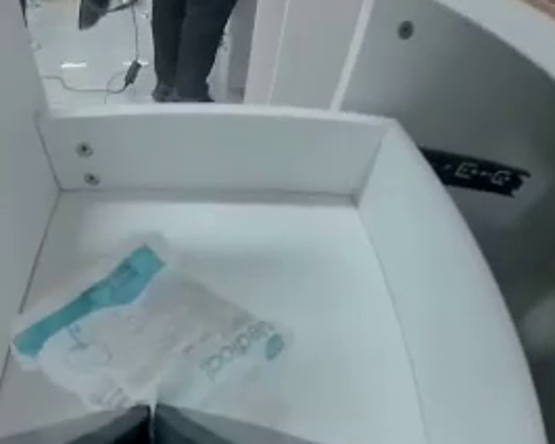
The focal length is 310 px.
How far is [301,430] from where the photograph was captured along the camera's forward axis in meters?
0.185

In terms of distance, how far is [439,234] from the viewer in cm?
21.6

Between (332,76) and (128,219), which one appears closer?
(128,219)

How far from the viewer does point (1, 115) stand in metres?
0.149

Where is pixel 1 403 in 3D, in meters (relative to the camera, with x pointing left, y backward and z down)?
(0.169, -0.130, 0.120)

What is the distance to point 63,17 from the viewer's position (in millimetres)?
2254

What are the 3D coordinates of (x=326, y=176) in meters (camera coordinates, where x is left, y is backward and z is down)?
(-0.045, -0.302, -0.041)

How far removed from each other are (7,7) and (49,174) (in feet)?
0.456

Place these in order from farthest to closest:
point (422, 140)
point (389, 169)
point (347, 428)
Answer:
1. point (422, 140)
2. point (389, 169)
3. point (347, 428)

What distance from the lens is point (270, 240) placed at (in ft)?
0.877

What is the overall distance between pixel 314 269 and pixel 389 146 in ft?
0.390

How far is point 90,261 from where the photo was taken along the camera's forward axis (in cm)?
21.2

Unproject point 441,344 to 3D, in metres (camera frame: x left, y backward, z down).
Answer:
(-0.110, -0.202, 0.075)

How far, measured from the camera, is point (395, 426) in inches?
7.92

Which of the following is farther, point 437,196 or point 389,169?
point 389,169

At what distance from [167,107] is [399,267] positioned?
0.216 metres

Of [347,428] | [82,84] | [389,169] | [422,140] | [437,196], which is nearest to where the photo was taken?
[347,428]

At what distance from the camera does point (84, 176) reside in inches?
9.53

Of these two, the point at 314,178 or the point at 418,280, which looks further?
the point at 314,178

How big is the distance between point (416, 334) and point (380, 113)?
187 millimetres

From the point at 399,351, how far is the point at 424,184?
0.119 metres

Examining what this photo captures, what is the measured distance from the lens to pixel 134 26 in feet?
7.365

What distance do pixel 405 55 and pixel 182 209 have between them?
22.8 cm
